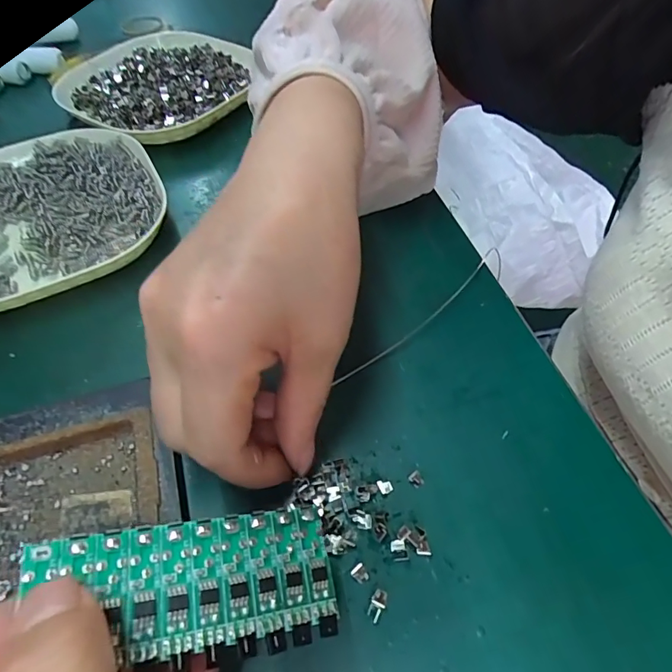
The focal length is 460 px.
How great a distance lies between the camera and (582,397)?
315mm

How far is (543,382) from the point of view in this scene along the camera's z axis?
0.690ft

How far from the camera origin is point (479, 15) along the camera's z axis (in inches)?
9.41

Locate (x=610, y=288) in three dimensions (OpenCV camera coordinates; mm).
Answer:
(147, -25, 244)

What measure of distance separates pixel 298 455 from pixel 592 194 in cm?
77.9

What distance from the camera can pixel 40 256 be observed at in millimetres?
264

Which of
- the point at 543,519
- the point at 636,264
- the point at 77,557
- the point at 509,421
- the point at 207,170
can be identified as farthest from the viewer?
the point at 207,170

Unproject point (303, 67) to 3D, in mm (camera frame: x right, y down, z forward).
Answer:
(-15, -120, 203)

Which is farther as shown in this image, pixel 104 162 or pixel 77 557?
pixel 104 162

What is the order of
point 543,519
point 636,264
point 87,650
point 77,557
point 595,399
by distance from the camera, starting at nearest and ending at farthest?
point 87,650 < point 77,557 < point 543,519 < point 636,264 < point 595,399

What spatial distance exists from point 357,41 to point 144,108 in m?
0.201

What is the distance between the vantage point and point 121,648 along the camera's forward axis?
11.1 centimetres

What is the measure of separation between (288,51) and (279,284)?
5.41 inches

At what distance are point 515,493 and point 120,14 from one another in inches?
26.32

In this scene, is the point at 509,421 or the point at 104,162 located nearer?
the point at 509,421

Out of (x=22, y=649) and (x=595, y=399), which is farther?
(x=595, y=399)

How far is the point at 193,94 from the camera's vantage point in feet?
1.144

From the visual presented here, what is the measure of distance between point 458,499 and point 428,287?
11.2 centimetres

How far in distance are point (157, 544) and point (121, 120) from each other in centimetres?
31.9

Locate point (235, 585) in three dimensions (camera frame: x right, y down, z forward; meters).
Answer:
(-0.028, 0.070, 0.127)

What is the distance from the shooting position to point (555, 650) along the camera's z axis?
0.502ft

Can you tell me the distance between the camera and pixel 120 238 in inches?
10.73

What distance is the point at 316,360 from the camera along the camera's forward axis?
164mm
